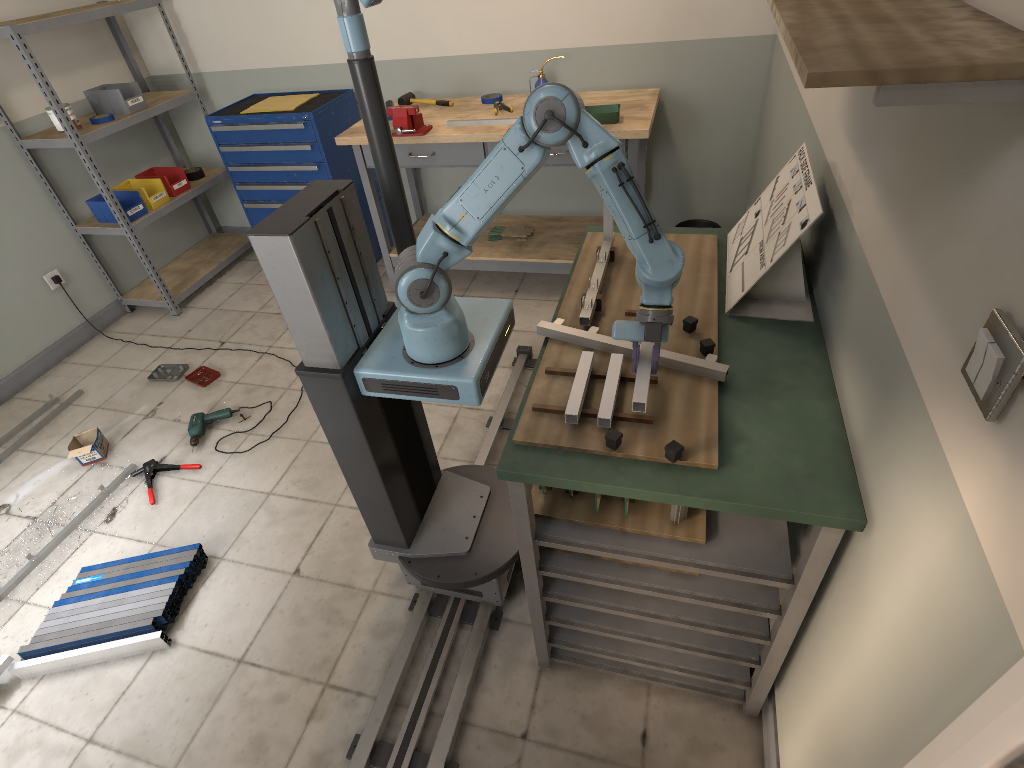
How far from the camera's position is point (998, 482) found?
56.7cm

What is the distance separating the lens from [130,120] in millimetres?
2979

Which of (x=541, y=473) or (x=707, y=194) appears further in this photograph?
(x=707, y=194)

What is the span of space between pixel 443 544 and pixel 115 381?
7.602 feet

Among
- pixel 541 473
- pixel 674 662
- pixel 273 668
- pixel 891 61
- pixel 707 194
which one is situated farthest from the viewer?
pixel 707 194

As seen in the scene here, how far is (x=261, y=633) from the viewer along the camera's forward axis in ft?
5.811

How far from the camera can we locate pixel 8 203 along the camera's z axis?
9.264 ft

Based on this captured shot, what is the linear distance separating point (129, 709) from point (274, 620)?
43.3 centimetres

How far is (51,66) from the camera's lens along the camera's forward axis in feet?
9.689

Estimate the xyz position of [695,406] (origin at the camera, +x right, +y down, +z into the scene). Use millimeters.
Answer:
(363, 44, 1107)

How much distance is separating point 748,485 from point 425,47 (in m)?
2.933

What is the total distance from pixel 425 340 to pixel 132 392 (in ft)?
7.864

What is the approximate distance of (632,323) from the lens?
1067mm

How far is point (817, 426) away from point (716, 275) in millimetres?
554

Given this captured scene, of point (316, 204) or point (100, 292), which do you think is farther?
point (100, 292)

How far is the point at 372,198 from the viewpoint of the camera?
9.717 feet

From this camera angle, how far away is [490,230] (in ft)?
10.525

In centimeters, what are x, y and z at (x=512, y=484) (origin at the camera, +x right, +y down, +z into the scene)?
(0.1, 19.4, 108.3)

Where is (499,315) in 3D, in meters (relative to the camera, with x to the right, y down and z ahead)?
(-0.030, -0.165, 1.352)

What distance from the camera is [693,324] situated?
4.168ft

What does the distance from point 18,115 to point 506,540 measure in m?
3.291

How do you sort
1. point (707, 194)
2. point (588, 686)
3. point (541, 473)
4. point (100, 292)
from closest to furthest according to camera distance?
point (541, 473), point (588, 686), point (707, 194), point (100, 292)

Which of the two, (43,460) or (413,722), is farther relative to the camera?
(43,460)
